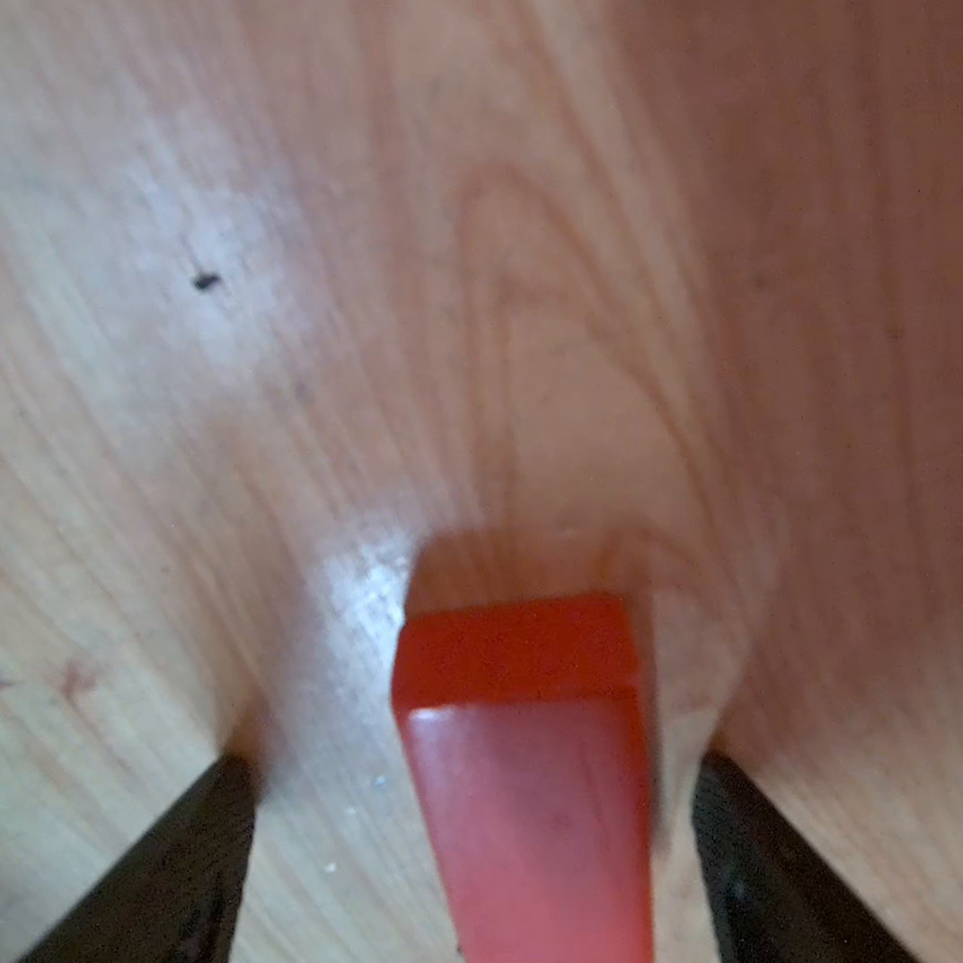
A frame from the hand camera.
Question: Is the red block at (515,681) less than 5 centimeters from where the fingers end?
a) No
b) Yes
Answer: b)

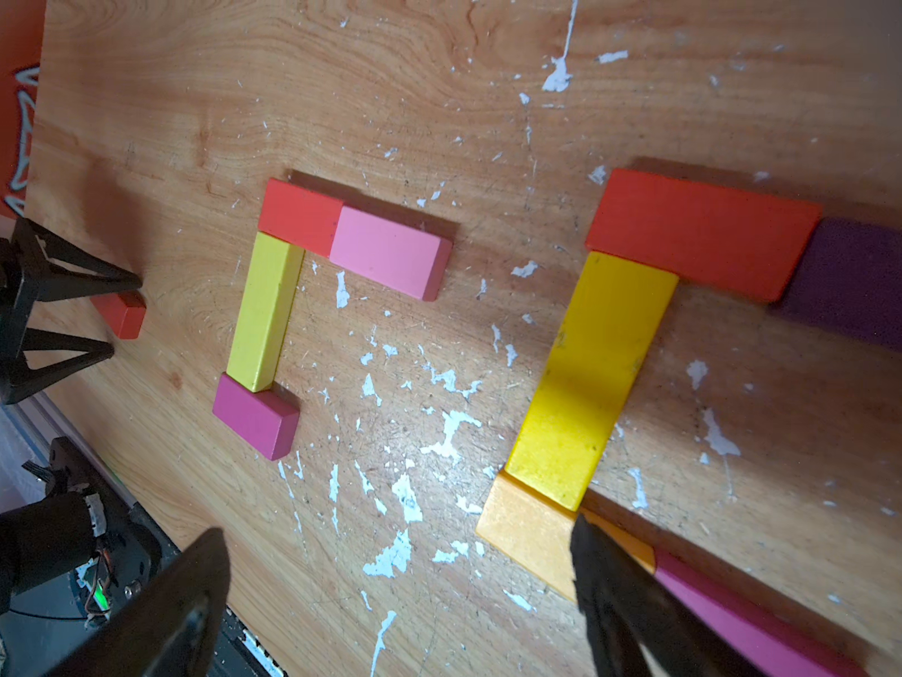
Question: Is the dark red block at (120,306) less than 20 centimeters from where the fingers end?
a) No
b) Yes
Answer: a)

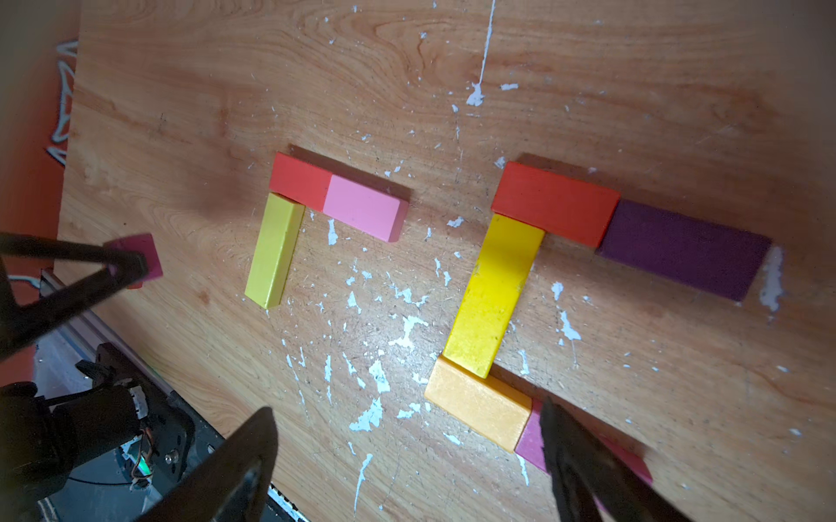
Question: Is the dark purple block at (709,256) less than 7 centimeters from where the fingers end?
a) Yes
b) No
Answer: b)

